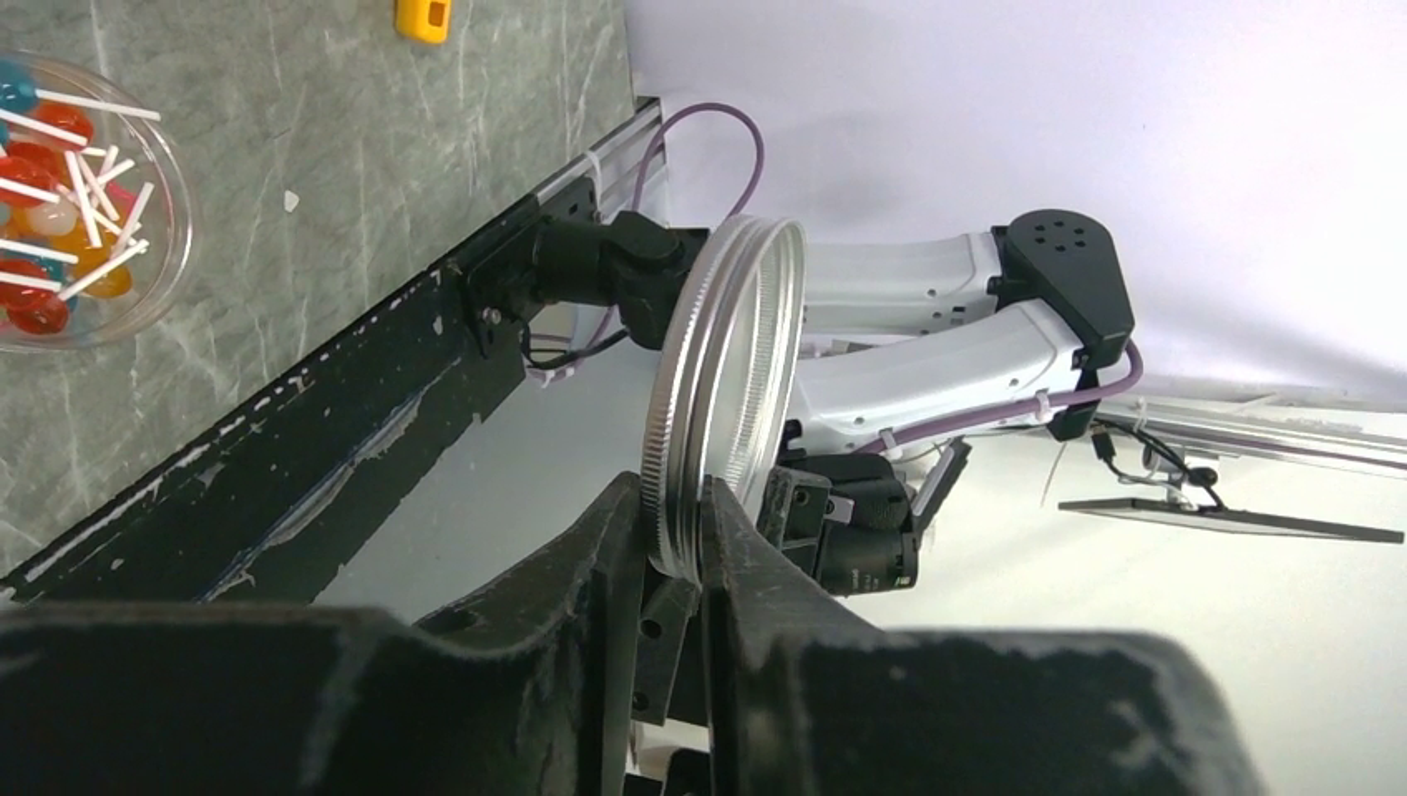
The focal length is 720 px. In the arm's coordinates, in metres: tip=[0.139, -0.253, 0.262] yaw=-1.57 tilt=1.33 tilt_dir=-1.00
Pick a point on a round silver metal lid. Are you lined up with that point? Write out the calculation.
Round silver metal lid: at (754, 355)
Going straight down, the gripper lands: left of the image
Gap right in the image ≈ 0.045 m
Gap up in the image ≈ 0.017 m
Image right, in the arm's axes = (cos(yaw), sin(yaw)) = (cos(-1.57), sin(-1.57)) = (0.001, -1.000)
Image up, in the arm's axes = (-sin(yaw), cos(yaw)) = (1.000, 0.001)
Move = gap right × image right + gap up × image up = 0.045 × (0.001, -1.000) + 0.017 × (1.000, 0.001) = (0.017, -0.045) m
New position = tip + move = (0.139, -0.253) + (0.017, -0.045) = (0.156, -0.298) m
Distance to move = √(0.017² + (-0.045)²) = 0.048 m
Lined up (within 0.02 m)? 0.048 ≥ 0.02, so no
